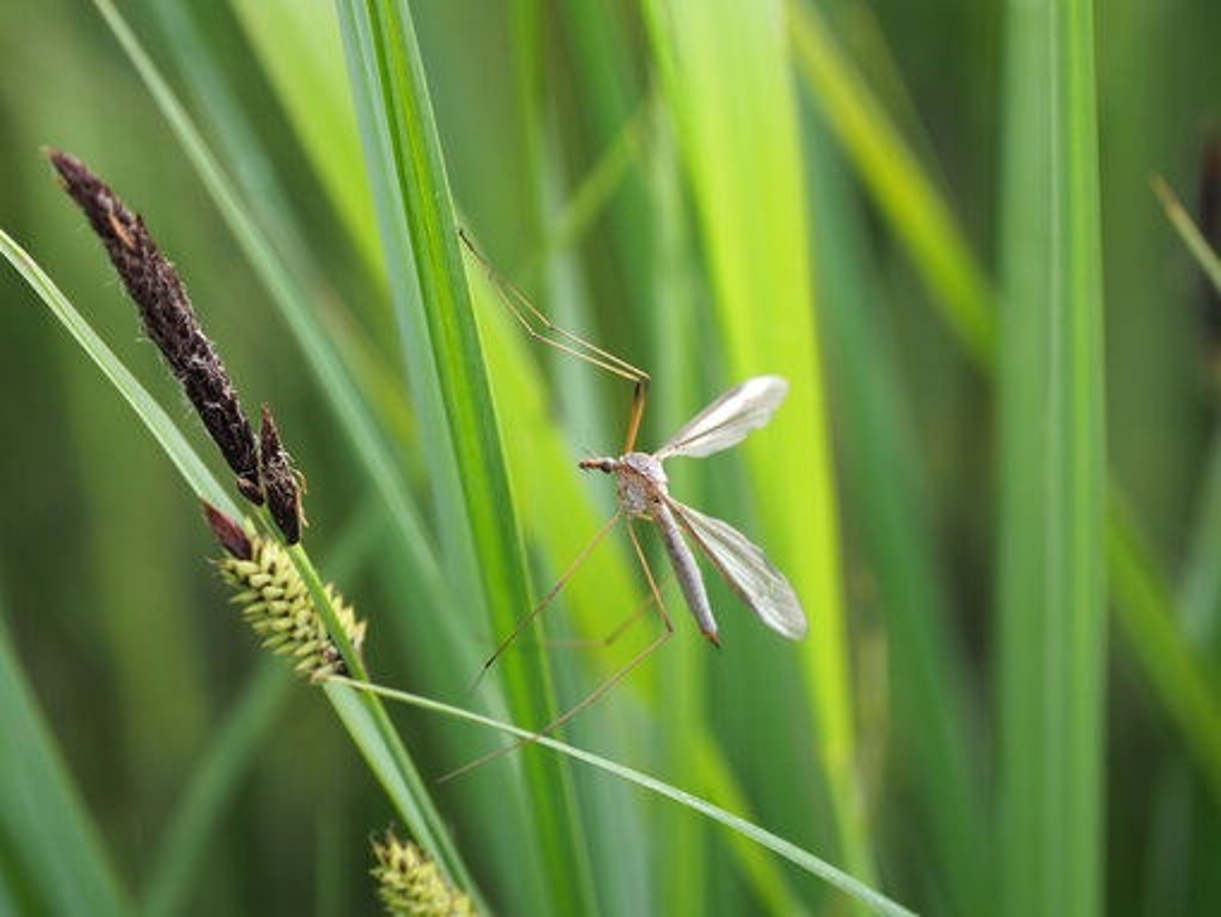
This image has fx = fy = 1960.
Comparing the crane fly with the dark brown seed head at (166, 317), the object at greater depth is the crane fly.
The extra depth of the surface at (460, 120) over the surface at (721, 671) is 1.8 inches.
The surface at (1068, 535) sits 8.4 inches from the camera.
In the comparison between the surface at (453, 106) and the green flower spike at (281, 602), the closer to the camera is the green flower spike at (281, 602).
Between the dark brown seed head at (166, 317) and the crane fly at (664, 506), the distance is 3.0 inches.
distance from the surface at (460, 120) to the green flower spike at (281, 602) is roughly 5.7 inches
